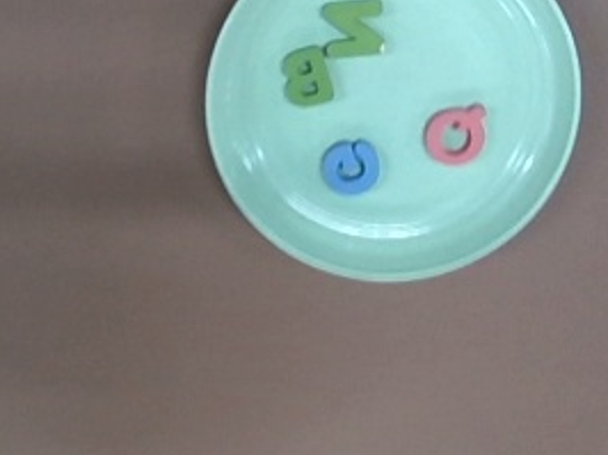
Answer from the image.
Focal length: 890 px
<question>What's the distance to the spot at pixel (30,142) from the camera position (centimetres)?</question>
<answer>About 49.6 centimetres from the camera.</answer>
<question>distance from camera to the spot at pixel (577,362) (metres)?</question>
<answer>It's 0.543 metres away.</answer>
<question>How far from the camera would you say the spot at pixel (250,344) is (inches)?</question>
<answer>About 21.3 inches.</answer>
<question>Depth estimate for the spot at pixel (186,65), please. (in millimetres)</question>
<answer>479 millimetres, roughly.</answer>
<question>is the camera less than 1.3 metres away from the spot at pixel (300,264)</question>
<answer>Yes</answer>
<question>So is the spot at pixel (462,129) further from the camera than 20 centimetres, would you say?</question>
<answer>Yes</answer>
